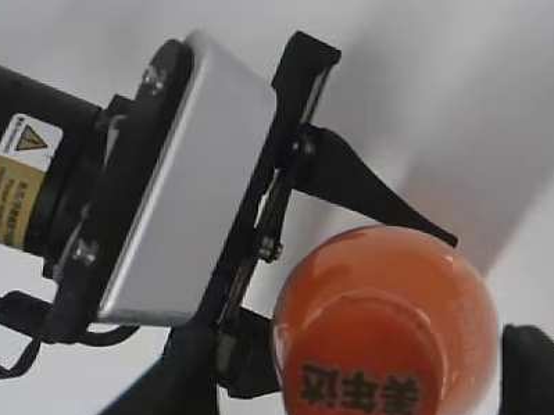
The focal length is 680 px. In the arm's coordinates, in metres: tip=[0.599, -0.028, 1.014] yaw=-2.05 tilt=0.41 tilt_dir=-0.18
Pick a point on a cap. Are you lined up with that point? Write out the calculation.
Cap: at (357, 386)
Where the gripper would land: (360, 384)
Error right in the image: about -0.001 m
Error up in the image: about 0.000 m
Image right, in the arm's axes = (cos(yaw), sin(yaw)) = (cos(-2.05), sin(-2.05)) = (-0.461, -0.887)
Image up, in the arm's axes = (-sin(yaw), cos(yaw)) = (0.887, -0.461)
Move = error right * image right + error up * image up = -0.001 * (-0.461, -0.887) + 0.000 * (0.887, -0.461) = (0.000, 0.001) m
Target = tip + move = (0.599, -0.028) + (0.000, 0.001) = (0.599, -0.027) m
Distance to move = sqrt(0.000^2 + 0.001^2) = 0.001 m
Lined up (within 0.02 m)? 0.001 < 0.02, so yes
